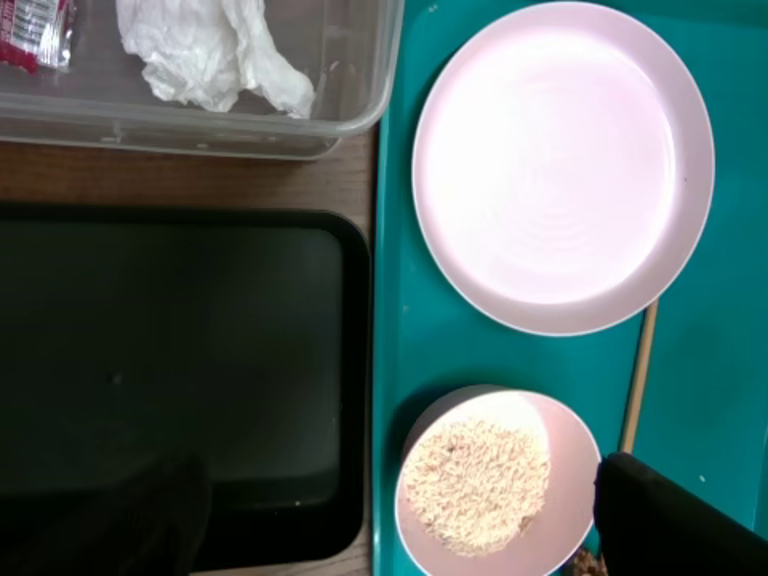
(1) If you covered the half of the photo that doesn't show the white plate at (565, 157), which half would stay visible, left or right? Return JSON.
Solution: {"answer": "right"}
(2) If the image is split into two equal columns numbered 0 and 1 from the right, which holds the white plate at (565, 157), column 0 or column 1? Return JSON.
Solution: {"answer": "column 0"}
